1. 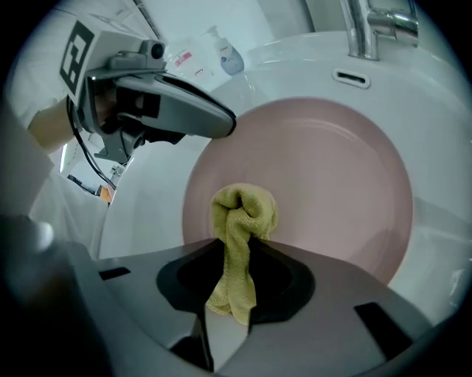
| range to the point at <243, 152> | 10.9cm. |
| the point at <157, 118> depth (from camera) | 6.5cm. |
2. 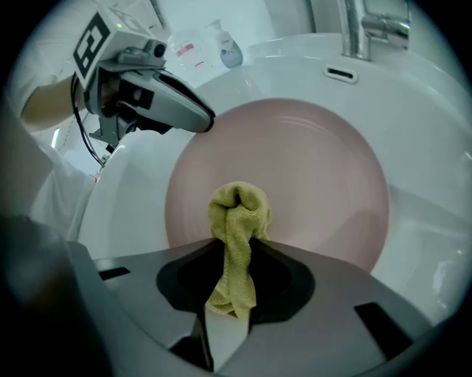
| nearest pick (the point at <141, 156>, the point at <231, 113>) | The point at <231, 113>. |
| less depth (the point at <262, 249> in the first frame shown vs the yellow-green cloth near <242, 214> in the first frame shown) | The point at <262, 249> in the first frame shown. |
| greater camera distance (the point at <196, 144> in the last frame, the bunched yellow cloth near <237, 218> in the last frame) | The point at <196, 144> in the last frame. |
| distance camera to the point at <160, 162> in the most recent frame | 26.1cm. |
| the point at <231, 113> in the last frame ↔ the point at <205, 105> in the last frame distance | 3.2cm. |
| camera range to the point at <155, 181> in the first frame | 27.6cm. |
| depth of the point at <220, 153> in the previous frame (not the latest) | 10.8cm. |
